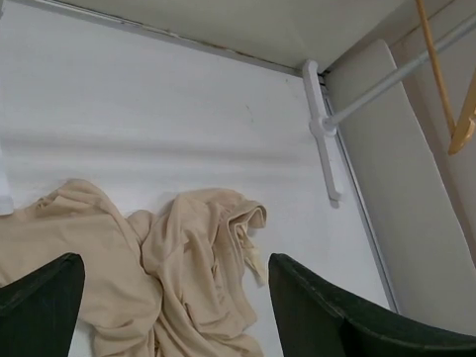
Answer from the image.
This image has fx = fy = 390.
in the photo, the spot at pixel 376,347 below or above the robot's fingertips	Below.
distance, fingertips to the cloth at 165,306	38 centimeters.
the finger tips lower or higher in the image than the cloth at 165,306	Higher.
